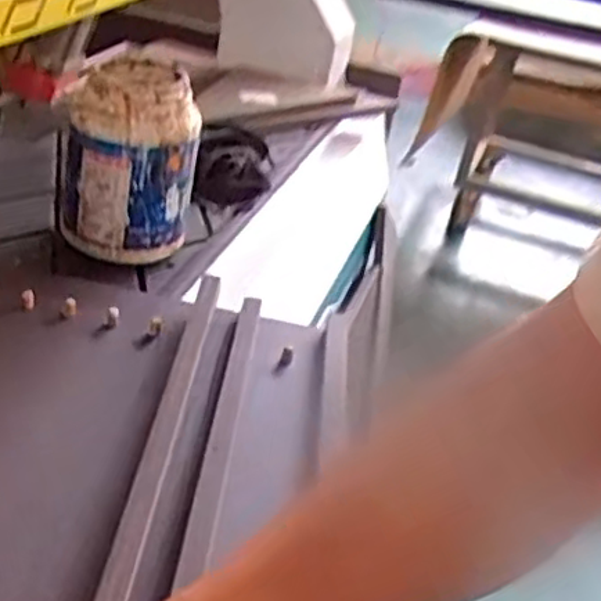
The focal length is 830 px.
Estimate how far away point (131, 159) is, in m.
0.833
